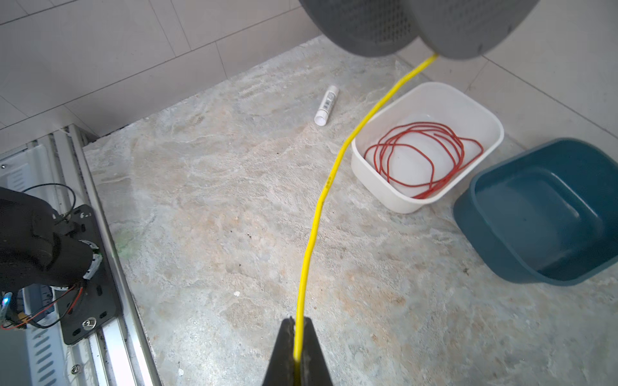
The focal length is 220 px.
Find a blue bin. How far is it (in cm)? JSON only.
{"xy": [535, 212], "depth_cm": 36.6}
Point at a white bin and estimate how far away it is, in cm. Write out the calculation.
Position in the image: (434, 102)
Edge pixels: (369, 191), (471, 99)
Apparent span = √((471 − 369)² + (191 − 99)²) = 137 px
Physical span ≈ 25.2 cm
Depth = focal length × physical span / apparent span = 220 × 25.2 / 137 = 40.5 cm
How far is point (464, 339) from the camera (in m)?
0.295
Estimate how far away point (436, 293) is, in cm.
31.9
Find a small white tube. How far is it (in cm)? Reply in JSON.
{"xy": [331, 94], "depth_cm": 45.6}
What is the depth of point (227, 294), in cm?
32.3
